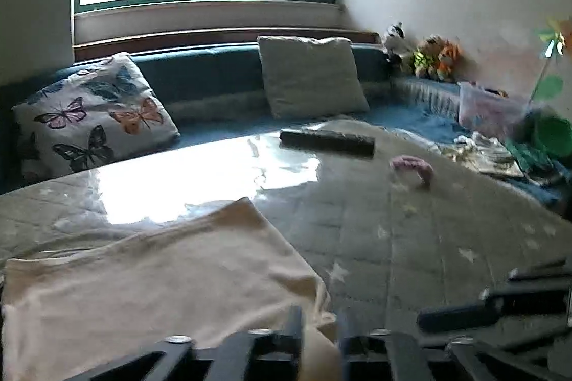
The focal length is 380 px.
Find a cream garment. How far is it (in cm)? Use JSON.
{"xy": [213, 276], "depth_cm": 33.3}
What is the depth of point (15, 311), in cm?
25.8
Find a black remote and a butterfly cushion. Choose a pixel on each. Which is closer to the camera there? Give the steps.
Black remote: pixel (313, 140), depth ≈ 64.7 cm
Butterfly cushion: pixel (103, 114), depth ≈ 131.2 cm
Comparison: 64.7 < 131.2
Closer to the camera: black remote
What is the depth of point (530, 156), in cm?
147.6
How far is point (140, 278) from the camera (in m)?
0.325
